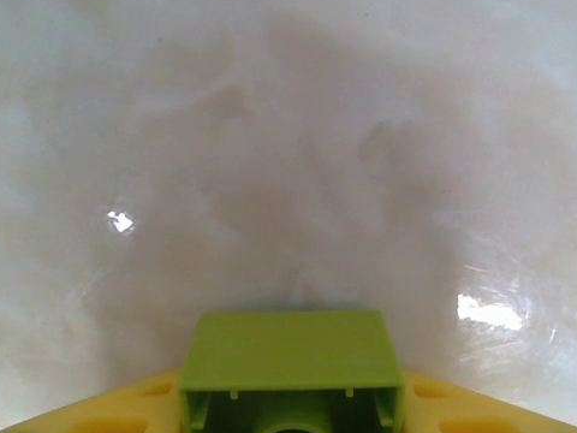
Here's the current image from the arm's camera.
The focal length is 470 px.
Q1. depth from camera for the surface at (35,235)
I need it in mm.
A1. I'd say 81 mm.

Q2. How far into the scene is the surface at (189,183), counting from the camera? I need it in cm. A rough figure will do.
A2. It's 8 cm away.

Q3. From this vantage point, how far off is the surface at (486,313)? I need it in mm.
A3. Maybe 86 mm.

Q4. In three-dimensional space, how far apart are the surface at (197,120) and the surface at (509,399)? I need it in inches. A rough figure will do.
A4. Straight line: 3 in.

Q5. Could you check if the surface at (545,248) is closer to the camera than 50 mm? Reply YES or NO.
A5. NO

